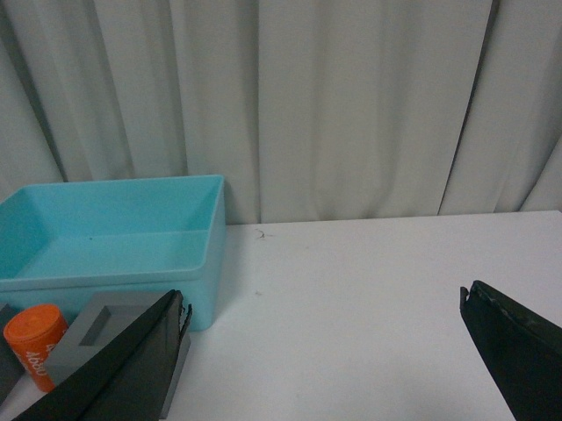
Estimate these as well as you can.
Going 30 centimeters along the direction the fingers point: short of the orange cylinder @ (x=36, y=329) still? no
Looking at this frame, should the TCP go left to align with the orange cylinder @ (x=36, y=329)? yes
